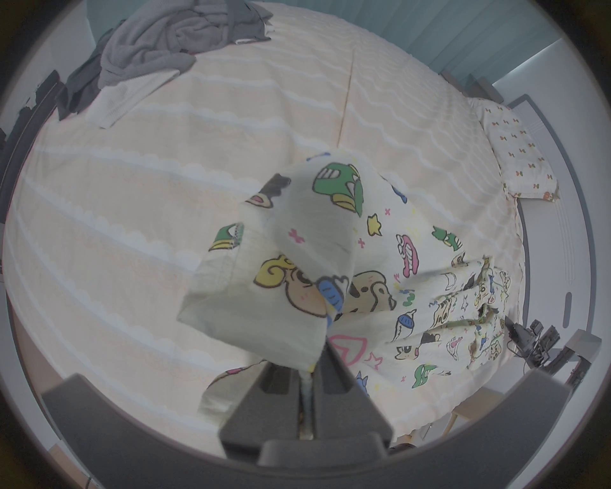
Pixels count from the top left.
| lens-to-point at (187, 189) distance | 12.6 centimetres |
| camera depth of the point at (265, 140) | 14.8 centimetres |
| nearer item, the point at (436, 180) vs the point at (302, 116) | the point at (302, 116) |
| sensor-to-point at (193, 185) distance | 12.7 centimetres |
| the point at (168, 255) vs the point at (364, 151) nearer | the point at (168, 255) |
